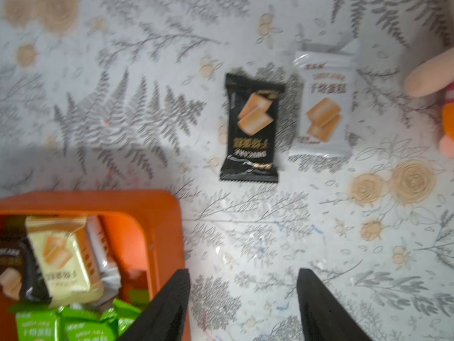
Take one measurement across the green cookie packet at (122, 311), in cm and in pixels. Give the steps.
True span ≈ 2.7 cm
Edges: (111, 325), (129, 304)
Span in the image = √((129 - 111)² + (325 - 304)²) = 28 px
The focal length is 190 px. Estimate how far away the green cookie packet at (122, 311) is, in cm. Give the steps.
Depth = focal length · true span / span in the image = 190 · 2.7 / 28 = 18.3 cm
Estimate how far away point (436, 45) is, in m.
0.16
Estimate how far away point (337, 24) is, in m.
0.16
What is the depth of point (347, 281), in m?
0.19
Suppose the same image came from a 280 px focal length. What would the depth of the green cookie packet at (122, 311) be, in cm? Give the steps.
Depth = focal length · true span / span in the image = 280 · 2.7 / 28 = 27.0 cm
